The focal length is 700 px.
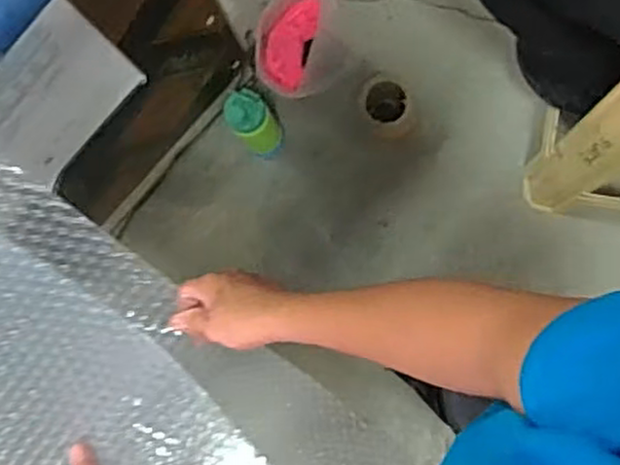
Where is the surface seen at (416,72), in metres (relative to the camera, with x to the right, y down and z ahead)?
(0.205, -0.309, 1.343)

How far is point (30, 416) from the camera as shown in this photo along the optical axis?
603 mm

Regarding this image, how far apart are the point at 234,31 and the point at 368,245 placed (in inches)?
19.38

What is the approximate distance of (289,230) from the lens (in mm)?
1374

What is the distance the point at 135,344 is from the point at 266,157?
0.785m

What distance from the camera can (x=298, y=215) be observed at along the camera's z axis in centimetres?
137.1

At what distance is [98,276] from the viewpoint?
589mm

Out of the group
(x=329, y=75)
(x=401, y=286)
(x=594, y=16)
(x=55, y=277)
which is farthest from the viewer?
(x=329, y=75)

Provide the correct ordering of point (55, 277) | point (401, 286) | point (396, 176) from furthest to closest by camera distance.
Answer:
point (396, 176) > point (55, 277) > point (401, 286)

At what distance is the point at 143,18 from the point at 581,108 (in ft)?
2.175

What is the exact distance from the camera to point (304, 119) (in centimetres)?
133.3

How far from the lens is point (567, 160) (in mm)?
1112

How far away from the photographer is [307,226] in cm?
137.2

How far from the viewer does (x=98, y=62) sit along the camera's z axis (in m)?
0.844

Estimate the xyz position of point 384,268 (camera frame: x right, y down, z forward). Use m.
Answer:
(0.147, 0.070, 1.364)

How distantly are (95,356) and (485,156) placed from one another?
0.905 m

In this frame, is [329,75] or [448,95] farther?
[448,95]

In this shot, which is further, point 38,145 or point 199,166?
point 199,166

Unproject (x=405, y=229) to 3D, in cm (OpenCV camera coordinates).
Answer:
(18.5, -0.7, 135.1)

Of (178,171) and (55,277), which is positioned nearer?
(55,277)

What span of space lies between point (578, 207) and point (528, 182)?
100 mm

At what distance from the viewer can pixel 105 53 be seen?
2.763 feet

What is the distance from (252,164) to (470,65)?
462 millimetres
